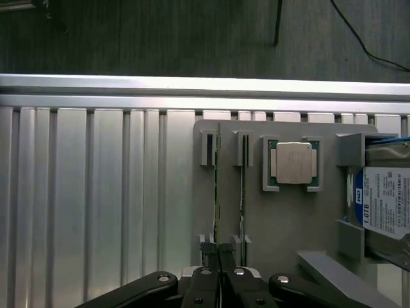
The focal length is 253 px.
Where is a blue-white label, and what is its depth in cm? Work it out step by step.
Location: (384, 202)
Endpoints: (381, 167), (381, 233)
Apparent span = 233 − 167 = 66 px
Real span ≈ 5.8 cm
Distance = focal length × real span / apparent span = 253 × 5.8 / 66 = 22.2 cm
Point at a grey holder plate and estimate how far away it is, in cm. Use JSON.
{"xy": [288, 225], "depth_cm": 27.1}
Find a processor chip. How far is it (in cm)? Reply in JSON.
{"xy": [294, 162], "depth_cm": 26.0}
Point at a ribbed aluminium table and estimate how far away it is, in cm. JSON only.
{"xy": [90, 193], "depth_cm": 27.4}
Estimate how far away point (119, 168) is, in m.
0.276
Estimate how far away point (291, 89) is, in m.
0.286
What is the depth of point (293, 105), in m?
0.286
